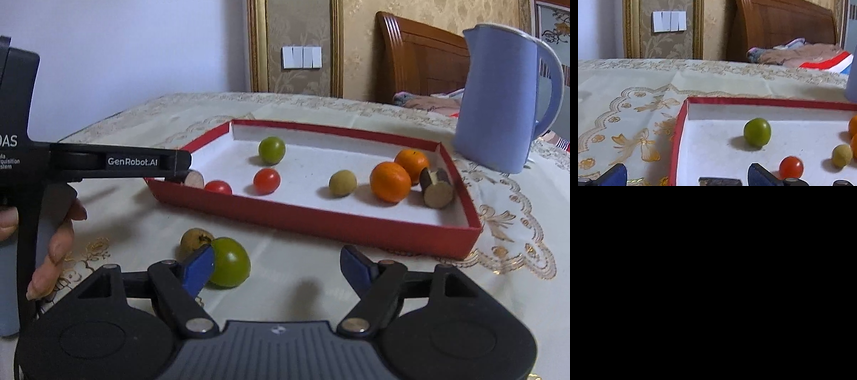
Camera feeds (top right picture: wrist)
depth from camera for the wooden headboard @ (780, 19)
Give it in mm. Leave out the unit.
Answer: 1395
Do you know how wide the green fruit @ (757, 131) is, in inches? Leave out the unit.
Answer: 1.4
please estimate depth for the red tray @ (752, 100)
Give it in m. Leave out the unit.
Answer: 0.325
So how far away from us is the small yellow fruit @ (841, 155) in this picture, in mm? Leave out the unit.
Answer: 221
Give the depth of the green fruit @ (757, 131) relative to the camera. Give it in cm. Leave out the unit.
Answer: 26.4
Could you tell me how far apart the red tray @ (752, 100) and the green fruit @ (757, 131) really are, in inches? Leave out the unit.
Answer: 2.9
